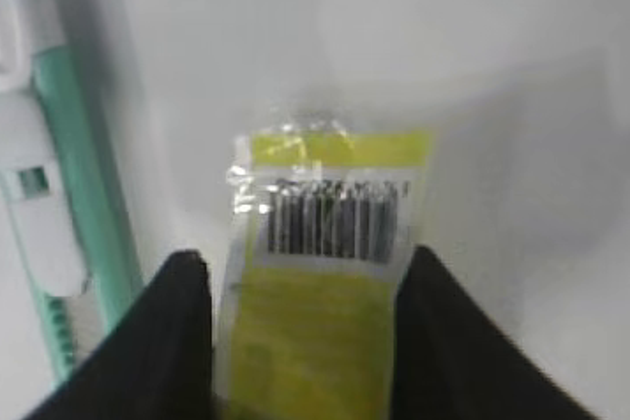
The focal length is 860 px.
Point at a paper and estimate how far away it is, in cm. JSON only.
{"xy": [316, 313], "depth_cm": 10.7}
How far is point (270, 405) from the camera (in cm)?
10.4
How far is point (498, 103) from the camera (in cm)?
13.7
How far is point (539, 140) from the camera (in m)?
0.137
